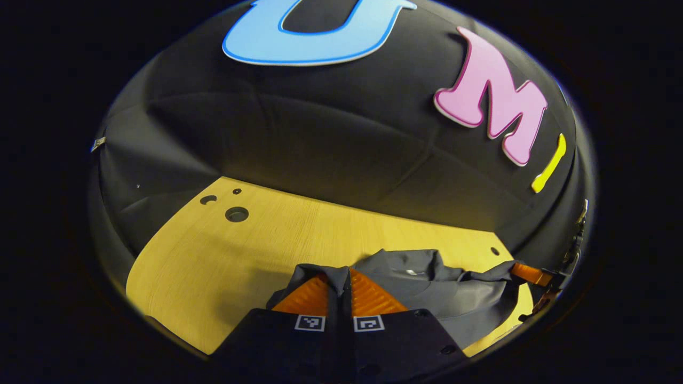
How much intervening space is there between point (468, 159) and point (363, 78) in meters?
0.265

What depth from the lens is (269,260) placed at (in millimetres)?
271

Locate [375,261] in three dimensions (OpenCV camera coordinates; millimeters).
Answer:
(67, 141, 299)

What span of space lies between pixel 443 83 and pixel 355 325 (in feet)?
1.031

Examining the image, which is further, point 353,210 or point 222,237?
point 353,210

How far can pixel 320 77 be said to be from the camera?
0.186m

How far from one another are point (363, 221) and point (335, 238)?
0.328ft

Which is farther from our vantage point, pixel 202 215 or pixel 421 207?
pixel 421 207

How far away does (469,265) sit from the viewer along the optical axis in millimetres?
345

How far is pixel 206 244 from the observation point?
0.243 metres

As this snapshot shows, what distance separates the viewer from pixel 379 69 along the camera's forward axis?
0.165 metres

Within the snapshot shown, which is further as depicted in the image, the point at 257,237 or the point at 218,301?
the point at 257,237

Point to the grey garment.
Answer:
[427,288]

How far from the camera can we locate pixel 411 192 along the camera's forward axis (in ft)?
1.217

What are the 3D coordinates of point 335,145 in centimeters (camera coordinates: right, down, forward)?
(-0.9, -10.1, 29.2)

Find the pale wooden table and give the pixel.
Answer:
(224, 256)

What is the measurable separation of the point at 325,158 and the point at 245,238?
242 mm

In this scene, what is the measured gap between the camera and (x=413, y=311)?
0.225ft

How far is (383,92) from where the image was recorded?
196mm
